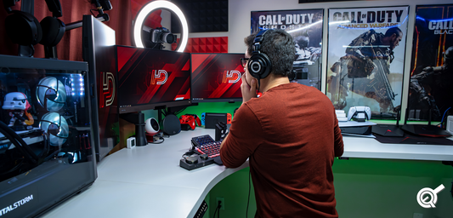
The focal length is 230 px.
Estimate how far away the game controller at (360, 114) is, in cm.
203.3
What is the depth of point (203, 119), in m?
2.162
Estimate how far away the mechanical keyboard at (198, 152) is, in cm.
132.0
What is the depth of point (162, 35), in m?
1.755
